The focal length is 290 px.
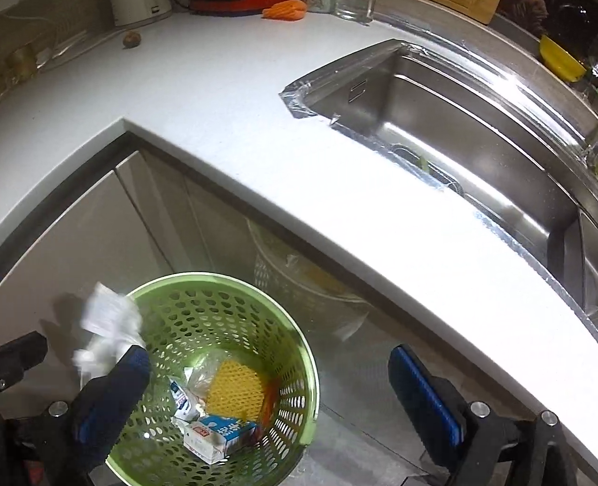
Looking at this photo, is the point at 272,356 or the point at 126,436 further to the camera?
the point at 272,356

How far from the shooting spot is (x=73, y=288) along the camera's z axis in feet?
0.927

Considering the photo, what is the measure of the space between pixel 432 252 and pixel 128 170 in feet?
1.024

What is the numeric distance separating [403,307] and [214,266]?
0.308m

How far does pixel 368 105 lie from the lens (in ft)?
1.480

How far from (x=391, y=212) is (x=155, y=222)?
32.2 centimetres

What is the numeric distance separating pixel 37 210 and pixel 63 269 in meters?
0.094

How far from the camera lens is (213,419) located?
38.3 centimetres

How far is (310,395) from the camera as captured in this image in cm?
25.5

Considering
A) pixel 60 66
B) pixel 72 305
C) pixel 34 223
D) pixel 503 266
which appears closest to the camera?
pixel 503 266

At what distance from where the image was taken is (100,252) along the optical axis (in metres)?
0.304

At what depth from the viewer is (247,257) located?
307 mm

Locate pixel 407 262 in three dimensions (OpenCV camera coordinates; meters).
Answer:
(0.065, 0.011, 0.166)

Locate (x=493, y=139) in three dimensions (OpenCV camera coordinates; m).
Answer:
(0.373, -0.202, 0.436)

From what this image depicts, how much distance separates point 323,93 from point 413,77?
0.296 metres

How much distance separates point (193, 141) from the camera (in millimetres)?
208

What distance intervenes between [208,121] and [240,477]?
372 mm

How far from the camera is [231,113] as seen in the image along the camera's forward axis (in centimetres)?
23.0

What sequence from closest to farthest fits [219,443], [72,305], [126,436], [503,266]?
[503,266], [126,436], [72,305], [219,443]

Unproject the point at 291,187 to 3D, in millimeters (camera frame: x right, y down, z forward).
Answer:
(-5, -36, 187)

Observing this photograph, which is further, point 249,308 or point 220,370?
point 220,370

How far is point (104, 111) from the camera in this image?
0.778ft

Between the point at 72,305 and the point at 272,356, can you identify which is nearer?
the point at 72,305
